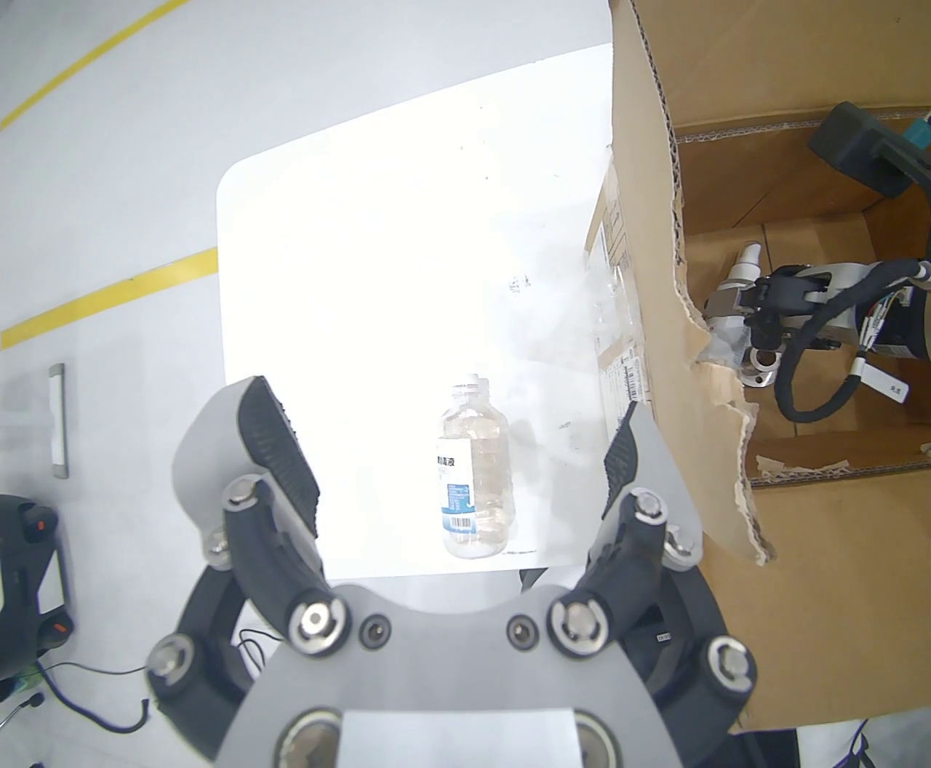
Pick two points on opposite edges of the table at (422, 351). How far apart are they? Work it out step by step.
Real size ≈ 60.2 cm
Edge pixels: (412, 100), (432, 574)
Size in pixels = √((432 - 412)² + (574 - 100)²) = 474 px
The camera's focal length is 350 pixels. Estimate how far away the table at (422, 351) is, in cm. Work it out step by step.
Depth = focal length · real size / size in pixels = 350 · 60.2 / 474 = 44.5 cm
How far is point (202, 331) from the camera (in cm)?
123.4
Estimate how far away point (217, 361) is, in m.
1.210
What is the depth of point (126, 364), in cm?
128.8
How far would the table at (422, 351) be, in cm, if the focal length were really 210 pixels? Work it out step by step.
Depth = focal length · real size / size in pixels = 210 · 60.2 / 474 = 26.7 cm
